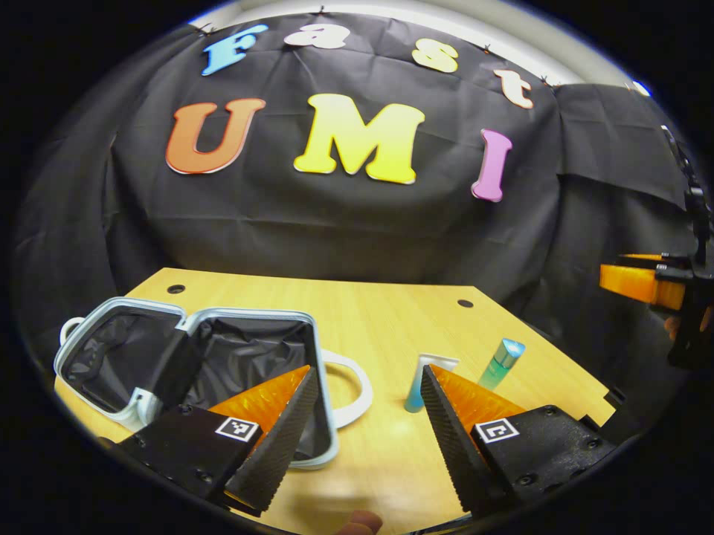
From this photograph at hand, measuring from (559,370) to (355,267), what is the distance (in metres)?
0.64

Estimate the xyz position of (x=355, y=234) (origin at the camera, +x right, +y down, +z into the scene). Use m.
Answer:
(-0.004, -0.106, 0.665)

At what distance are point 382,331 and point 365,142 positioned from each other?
0.55 meters

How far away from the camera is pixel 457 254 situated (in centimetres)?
73.8

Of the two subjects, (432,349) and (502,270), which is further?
(502,270)

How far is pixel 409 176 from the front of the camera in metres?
0.62

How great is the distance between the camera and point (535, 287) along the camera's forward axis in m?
0.77

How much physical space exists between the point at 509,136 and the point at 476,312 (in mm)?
733

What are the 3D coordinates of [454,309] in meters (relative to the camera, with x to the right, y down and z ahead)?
(0.263, 0.129, 0.595)

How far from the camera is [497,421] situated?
0.192 ft

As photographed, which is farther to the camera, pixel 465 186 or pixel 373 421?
pixel 465 186

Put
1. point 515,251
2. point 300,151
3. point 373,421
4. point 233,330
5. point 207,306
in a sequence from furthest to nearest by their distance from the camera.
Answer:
1. point 515,251
2. point 300,151
3. point 207,306
4. point 233,330
5. point 373,421

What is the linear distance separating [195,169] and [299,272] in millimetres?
485

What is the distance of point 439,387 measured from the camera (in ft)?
0.34

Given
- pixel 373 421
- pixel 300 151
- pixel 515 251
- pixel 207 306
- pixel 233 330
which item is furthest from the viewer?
pixel 515 251

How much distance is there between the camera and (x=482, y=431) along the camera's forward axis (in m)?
0.06

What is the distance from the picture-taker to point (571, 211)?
610 millimetres

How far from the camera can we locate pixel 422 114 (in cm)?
56.5

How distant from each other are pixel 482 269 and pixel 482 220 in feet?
0.67

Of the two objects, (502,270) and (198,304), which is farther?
(502,270)

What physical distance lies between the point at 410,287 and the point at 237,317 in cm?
50.8

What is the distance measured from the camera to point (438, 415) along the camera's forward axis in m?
0.09

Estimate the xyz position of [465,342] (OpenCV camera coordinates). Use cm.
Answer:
(22.8, 18.1, 44.6)
